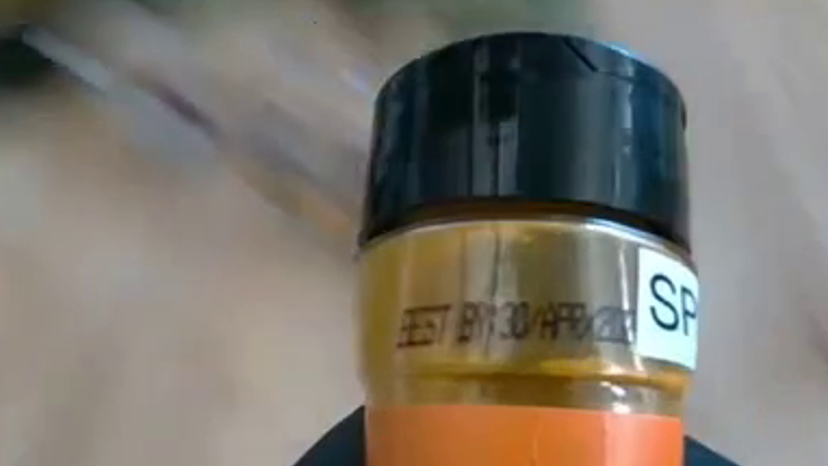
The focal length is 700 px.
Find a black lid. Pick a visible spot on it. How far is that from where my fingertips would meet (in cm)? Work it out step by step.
Where the fingertips would meet: pixel (501, 435), depth ≈ 10.9 cm
Black lid: pixel (529, 118), depth ≈ 7.5 cm
Forward = object depth - fingertip depth = 7.5 - 10.9 = -3.4 cm
Right of the fingertips ≈ 0.0 cm
Down from the fingertips ≈ -4.0 cm
Straight-line distance = sqrt(forward^2 + right^2 + down^2) = sqrt((-3.4)^2 + 0.0^2 + (-4.0)^2) = 5.2 cm
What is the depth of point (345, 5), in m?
0.35
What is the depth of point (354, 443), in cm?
8.9
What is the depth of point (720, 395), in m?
0.18
